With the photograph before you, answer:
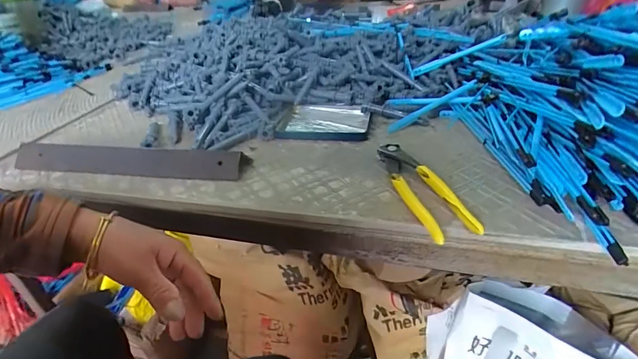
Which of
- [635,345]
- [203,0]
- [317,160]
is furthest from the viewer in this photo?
[203,0]

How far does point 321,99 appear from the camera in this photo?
577 mm

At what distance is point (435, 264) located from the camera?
36.8 cm

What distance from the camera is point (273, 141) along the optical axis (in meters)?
0.499

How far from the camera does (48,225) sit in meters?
0.316

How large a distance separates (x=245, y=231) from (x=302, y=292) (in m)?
0.424

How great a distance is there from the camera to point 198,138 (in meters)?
0.518

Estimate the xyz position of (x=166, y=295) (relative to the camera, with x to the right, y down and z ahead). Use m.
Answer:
(-0.132, 0.100, 0.321)

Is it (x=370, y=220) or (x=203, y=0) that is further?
(x=203, y=0)

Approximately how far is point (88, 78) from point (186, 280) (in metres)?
0.665

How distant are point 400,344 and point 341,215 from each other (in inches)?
21.13

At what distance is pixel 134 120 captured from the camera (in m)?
0.609

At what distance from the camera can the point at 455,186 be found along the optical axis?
1.256 feet

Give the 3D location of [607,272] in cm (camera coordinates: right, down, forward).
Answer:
(24.8, 7.9, 31.6)

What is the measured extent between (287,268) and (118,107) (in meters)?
0.435

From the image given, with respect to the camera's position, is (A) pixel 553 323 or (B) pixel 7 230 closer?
(B) pixel 7 230

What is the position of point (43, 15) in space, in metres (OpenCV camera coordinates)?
(-0.785, -0.468, 1.060)

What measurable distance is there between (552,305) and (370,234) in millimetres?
441

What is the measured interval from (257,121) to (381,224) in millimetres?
261

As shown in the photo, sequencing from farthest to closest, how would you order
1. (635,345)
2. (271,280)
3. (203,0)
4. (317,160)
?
(203,0), (271,280), (635,345), (317,160)

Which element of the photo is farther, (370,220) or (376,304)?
(376,304)

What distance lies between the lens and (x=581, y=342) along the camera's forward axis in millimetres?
568

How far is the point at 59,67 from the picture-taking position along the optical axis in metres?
0.806
